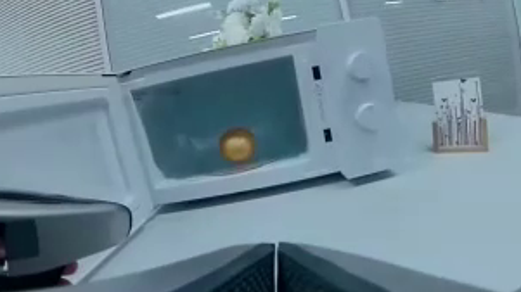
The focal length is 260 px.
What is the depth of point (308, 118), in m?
0.422
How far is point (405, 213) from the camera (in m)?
0.288
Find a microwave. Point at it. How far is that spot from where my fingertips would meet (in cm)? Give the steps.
Where the fingertips would meet: at (258, 237), depth ≈ 10.7 cm
Microwave: at (338, 114), depth ≈ 39.7 cm
Forward = object depth − fingertip depth = 39.7 − 10.7 = 29.0 cm
Right of the fingertips ≈ 10.6 cm
Down from the fingertips ≈ -5.3 cm
Straight-line distance = √(forward² + right² + down²) = √(29.0² + 10.6² + (-5.3)²) = 31.3 cm
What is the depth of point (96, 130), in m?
0.336
